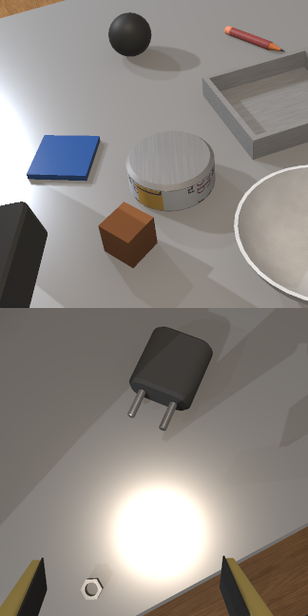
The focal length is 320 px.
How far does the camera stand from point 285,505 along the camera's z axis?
175 millimetres

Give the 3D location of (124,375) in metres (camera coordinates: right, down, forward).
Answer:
(-0.018, -0.052, 0.191)

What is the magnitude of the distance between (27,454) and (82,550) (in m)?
0.063

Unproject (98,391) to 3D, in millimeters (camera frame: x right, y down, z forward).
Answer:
(-33, -42, 189)

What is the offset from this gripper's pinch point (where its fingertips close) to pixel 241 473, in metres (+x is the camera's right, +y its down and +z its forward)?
(0.056, -0.034, 0.063)

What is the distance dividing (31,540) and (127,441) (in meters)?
0.076

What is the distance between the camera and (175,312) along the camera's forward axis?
202mm

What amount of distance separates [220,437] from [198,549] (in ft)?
0.211

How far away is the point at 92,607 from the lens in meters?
0.161

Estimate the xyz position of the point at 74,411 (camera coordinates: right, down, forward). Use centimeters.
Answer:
(-4.7, -3.0, 18.6)

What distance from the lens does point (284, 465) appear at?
0.180 metres

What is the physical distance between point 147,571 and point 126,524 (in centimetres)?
2.7

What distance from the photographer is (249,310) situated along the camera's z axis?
8.00 inches

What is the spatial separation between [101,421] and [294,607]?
82.6 centimetres

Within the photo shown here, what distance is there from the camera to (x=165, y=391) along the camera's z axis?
0.555 feet

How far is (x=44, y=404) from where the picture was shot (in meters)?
0.186

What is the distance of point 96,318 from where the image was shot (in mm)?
200

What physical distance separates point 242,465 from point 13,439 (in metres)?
0.132

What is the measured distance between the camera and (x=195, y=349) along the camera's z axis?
174 millimetres
